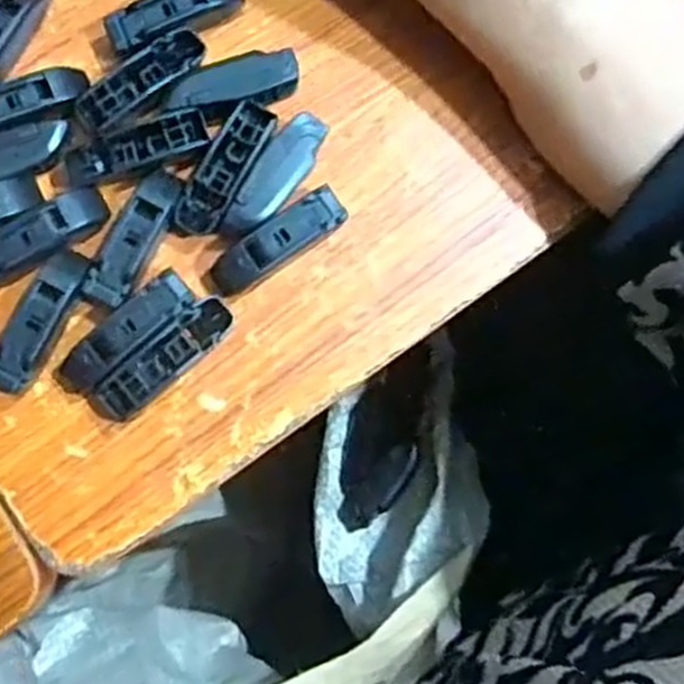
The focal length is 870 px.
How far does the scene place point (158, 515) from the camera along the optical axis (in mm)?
325

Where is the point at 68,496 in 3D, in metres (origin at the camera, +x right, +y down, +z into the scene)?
(-0.100, 0.055, 0.320)

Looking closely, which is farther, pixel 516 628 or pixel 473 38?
pixel 516 628

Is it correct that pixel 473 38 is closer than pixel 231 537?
Yes

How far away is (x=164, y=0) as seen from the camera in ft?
1.064

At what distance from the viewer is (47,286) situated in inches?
12.23

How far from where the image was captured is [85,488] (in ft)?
1.054

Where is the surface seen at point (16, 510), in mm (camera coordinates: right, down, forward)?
(-119, 60, 319)

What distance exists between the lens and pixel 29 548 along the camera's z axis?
319 mm

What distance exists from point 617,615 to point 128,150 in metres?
0.236

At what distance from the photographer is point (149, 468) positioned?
32.6cm

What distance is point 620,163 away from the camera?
1.028 feet

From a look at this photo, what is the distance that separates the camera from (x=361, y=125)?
34.3 centimetres

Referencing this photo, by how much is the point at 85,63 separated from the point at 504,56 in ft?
0.538

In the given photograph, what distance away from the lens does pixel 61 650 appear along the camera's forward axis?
453 mm

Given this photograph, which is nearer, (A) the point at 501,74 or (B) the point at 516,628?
(A) the point at 501,74

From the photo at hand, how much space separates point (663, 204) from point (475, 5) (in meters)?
0.097

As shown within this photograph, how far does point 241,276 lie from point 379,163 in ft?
0.243

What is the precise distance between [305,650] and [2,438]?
0.439 meters

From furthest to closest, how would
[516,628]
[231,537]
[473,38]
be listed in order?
1. [231,537]
2. [516,628]
3. [473,38]

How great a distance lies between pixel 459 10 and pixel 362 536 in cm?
28.0

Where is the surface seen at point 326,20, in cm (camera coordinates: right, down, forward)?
(-0.6, -13.3, 34.6)

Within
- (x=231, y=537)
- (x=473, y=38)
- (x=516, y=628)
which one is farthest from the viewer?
(x=231, y=537)
